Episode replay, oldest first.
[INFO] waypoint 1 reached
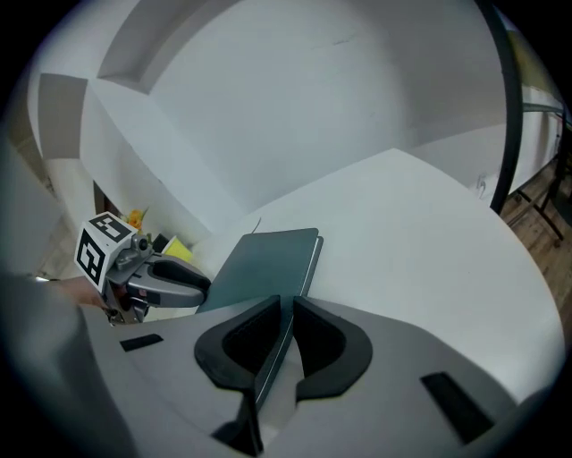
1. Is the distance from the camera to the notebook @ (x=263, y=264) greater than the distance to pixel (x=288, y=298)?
yes
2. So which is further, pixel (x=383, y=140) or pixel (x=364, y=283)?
I think pixel (x=383, y=140).
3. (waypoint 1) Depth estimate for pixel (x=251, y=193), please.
It's roughly 48.7 centimetres from the lens.
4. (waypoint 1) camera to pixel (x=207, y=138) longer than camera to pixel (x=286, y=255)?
yes
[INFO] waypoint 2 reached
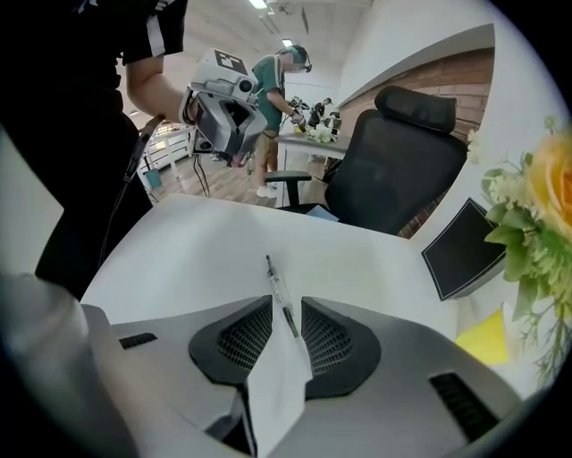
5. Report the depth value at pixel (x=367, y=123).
Close to 46.7 centimetres.
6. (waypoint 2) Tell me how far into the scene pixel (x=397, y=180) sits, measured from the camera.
39.6 centimetres, roughly.
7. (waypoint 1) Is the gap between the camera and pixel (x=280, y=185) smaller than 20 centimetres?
no
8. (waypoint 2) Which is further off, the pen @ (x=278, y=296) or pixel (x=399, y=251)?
It's pixel (x=399, y=251).
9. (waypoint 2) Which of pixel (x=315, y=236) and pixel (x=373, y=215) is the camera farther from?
My answer is pixel (x=373, y=215).
